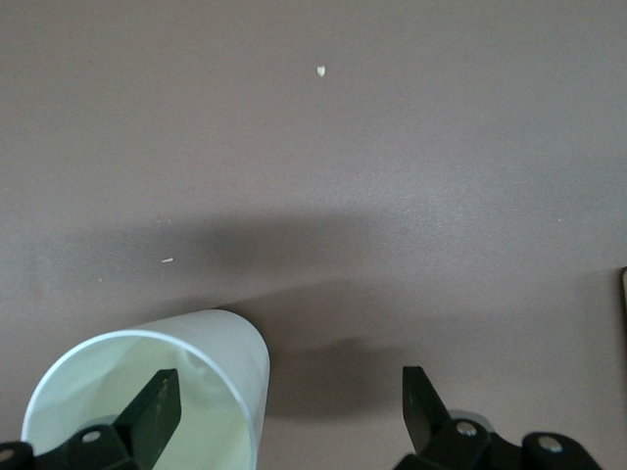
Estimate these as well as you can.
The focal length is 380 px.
How far does the surface at [423, 91] sit from the surface at [301, 203]? I need it in cm. Digits only.
Answer: 8.4
how far away is the surface at [34, 357] from the camera in this shot
I need it in cm. Digits only.
Answer: 20.5
From where this photo was taken, how far away is the surface at [301, 203]? I need it in cm. Digits only.
Answer: 19.6
Judging from the image, how far is the surface at [266, 69] from the surface at [12, 192]? I need it in cm. Digits only.
Answer: 15.4
distance camera the surface at [418, 340]
I need it in cm. Digits only.
Answer: 19.4
Tell me the distance from the viewpoint to the surface at [423, 91]. I need it in cm. Digits only.
Answer: 19.2
what is distance of the surface at [266, 69] to the camera
I need it in cm. Digits only.
Answer: 19.7
